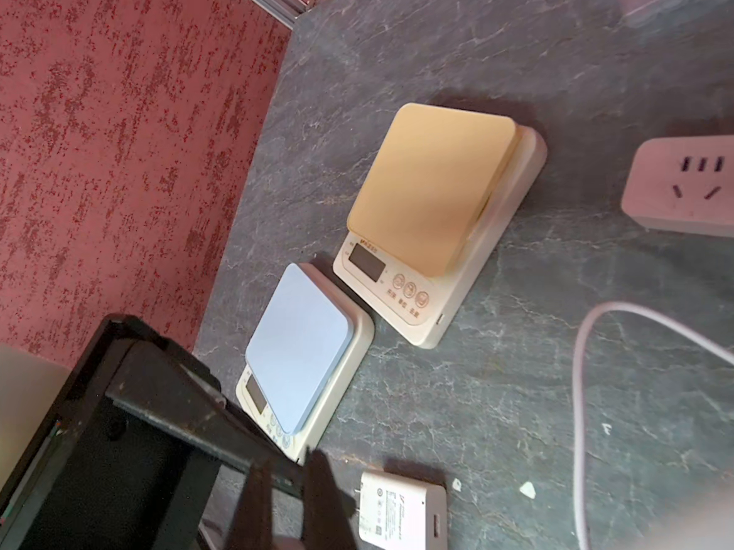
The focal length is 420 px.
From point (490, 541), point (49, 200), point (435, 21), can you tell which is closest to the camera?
point (490, 541)

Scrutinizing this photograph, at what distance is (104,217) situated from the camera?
56.6 cm

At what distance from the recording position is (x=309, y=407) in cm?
40.4

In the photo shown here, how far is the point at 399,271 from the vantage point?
0.385 metres

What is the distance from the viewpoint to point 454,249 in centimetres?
33.5

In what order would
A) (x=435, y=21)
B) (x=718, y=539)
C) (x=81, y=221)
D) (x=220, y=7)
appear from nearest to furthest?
(x=718, y=539)
(x=435, y=21)
(x=81, y=221)
(x=220, y=7)

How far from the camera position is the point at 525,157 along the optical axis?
33.1 cm

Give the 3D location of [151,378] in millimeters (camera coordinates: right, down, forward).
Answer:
(-70, 32, 128)

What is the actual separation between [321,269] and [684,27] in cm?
33.9

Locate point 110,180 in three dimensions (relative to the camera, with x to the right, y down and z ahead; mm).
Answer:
(-383, -131, 563)

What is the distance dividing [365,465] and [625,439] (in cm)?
19.2

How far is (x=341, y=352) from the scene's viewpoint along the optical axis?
39.3 centimetres

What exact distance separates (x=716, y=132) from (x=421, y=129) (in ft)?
0.602

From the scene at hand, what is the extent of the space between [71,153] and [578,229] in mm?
604

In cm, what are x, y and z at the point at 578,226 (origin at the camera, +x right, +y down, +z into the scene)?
(13.6, -3.2, 31.8)

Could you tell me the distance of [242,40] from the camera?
2.199ft

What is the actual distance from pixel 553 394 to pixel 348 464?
185 millimetres

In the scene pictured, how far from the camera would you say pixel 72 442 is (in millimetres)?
118

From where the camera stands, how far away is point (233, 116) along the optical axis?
684 millimetres

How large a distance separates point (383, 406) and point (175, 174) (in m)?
0.479

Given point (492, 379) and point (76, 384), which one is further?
point (492, 379)

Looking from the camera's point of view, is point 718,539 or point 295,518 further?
point 295,518
